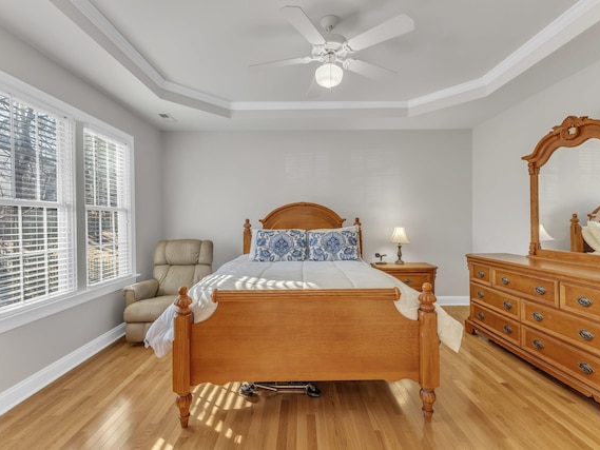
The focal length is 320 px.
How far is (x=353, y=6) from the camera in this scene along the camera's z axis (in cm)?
217

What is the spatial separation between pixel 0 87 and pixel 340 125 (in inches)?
128

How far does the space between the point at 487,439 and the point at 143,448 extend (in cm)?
188

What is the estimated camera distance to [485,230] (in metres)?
4.19

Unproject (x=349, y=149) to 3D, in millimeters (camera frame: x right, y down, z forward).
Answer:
(680, -1042, 4401)

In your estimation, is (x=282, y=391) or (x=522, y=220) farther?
(x=522, y=220)

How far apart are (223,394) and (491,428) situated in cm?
172

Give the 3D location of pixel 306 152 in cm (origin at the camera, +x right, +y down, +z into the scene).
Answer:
(9, -100, 440)

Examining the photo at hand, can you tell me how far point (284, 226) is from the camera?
13.9ft

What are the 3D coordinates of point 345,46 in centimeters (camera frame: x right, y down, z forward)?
(31, -121, 218)

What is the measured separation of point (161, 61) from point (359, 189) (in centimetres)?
273

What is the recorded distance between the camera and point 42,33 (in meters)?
2.14

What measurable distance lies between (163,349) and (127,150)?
8.54ft

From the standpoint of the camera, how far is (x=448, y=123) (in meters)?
4.18

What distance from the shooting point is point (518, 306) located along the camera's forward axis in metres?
2.71

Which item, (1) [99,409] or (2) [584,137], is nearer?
(1) [99,409]

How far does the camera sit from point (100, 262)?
3185mm

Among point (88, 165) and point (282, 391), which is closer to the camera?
point (282, 391)

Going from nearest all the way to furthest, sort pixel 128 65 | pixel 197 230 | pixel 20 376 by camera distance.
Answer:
pixel 20 376, pixel 128 65, pixel 197 230

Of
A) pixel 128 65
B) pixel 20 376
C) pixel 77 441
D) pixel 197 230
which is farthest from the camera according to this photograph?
pixel 197 230

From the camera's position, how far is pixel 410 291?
209cm

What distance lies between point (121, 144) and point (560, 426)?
4.41 m

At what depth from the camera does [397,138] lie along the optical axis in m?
4.41
